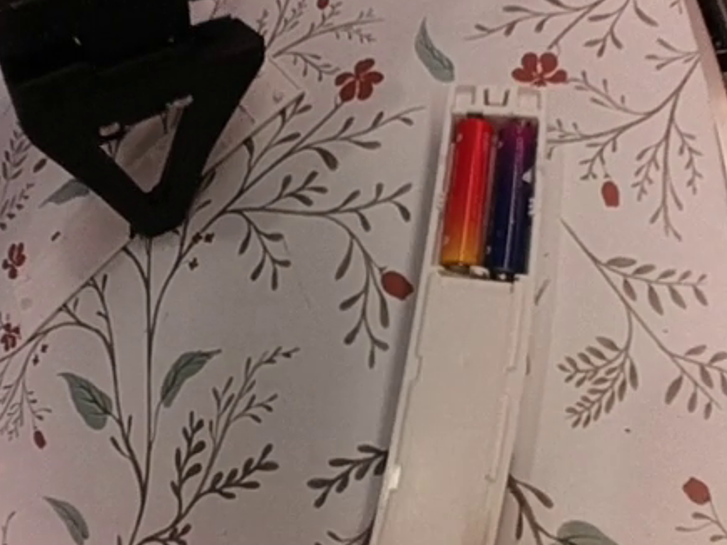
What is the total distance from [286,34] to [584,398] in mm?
172

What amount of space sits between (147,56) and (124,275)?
3.86 inches

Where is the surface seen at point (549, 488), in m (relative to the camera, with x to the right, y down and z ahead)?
(0.049, 0.056, 0.138)

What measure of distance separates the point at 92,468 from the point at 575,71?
0.215m

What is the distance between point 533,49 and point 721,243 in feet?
0.291

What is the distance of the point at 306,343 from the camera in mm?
170

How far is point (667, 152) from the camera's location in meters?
0.156

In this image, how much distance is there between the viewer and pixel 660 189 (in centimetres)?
15.4

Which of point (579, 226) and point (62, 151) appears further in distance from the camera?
point (579, 226)

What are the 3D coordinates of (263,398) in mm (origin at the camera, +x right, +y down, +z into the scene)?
(-30, 38, 168)

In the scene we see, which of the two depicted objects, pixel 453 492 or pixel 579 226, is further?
pixel 579 226

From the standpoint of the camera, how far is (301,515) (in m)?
0.153

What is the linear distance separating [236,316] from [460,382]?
81 millimetres

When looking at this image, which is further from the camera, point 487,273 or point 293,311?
point 293,311

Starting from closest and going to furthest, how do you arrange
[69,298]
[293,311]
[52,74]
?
[52,74] < [293,311] < [69,298]

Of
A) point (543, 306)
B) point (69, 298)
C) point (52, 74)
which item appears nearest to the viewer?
point (52, 74)

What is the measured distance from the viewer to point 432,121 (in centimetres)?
18.2

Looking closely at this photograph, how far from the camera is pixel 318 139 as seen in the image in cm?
19.3

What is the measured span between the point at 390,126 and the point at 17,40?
0.390ft

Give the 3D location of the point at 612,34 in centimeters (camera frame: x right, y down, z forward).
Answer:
(8.7, -8.3, 17.4)

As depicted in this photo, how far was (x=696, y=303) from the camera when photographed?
14.1cm

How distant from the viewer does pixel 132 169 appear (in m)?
0.215

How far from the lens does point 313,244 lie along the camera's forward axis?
0.591 ft
